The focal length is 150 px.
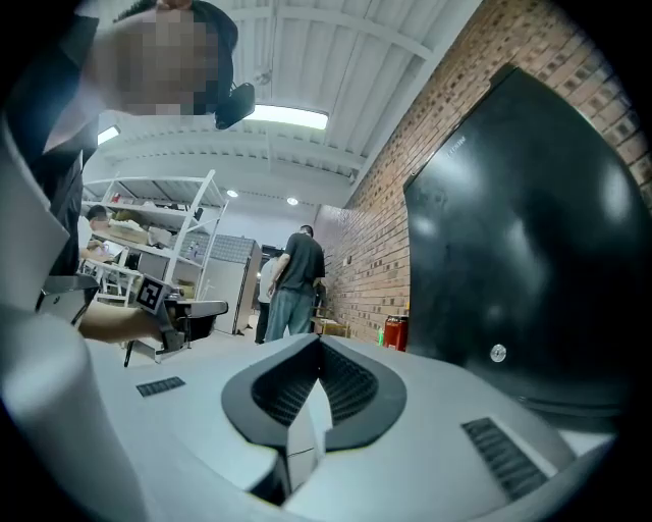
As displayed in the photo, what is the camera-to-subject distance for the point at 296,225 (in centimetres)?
525.9

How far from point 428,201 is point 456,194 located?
0.080 meters

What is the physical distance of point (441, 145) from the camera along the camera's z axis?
0.783ft

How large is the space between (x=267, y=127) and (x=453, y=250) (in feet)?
7.235

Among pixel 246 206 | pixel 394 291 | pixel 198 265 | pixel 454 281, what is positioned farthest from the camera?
pixel 246 206

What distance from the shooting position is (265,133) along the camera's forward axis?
172.4cm

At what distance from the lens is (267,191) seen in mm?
2515

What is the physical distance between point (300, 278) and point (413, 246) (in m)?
1.157

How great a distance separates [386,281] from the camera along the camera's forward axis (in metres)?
1.038

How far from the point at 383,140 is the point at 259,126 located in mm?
1652

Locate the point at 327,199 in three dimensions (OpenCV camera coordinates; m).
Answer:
(0.038, -1.047, 2.521)

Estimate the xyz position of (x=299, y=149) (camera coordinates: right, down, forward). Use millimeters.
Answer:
(-363, -1535, 1839)

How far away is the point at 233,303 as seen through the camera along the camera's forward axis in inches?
101.10

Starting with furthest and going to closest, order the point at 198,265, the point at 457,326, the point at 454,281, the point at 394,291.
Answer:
the point at 198,265
the point at 394,291
the point at 454,281
the point at 457,326

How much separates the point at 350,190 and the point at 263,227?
3.738 metres

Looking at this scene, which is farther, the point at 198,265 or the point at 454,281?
the point at 198,265

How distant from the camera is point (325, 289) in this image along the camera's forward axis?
103.00 inches

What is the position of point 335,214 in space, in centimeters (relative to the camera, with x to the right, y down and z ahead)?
(20.9, -92.9, 302.8)

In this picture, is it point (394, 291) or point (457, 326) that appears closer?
point (457, 326)

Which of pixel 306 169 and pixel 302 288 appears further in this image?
pixel 306 169

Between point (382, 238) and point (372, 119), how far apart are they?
1528 mm

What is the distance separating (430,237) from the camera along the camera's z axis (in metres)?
0.279

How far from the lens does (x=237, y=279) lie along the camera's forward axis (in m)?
2.654
